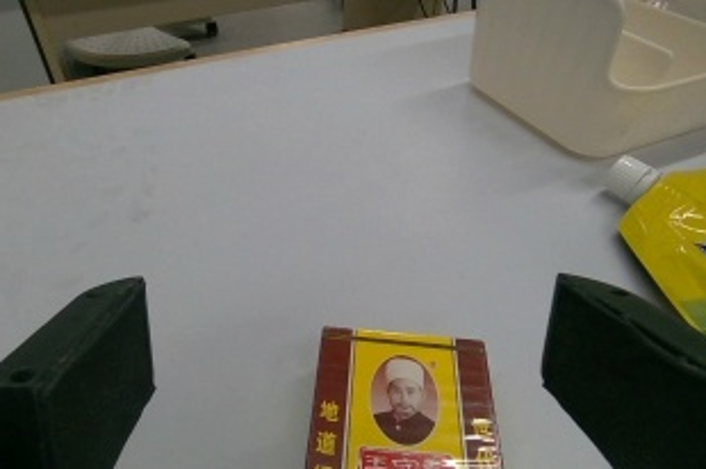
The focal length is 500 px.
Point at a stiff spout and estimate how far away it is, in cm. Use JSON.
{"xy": [631, 178], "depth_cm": 25.6}
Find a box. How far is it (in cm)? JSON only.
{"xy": [404, 438], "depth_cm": 15.1}
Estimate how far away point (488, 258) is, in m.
0.240
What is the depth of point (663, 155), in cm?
30.2
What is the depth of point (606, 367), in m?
0.082
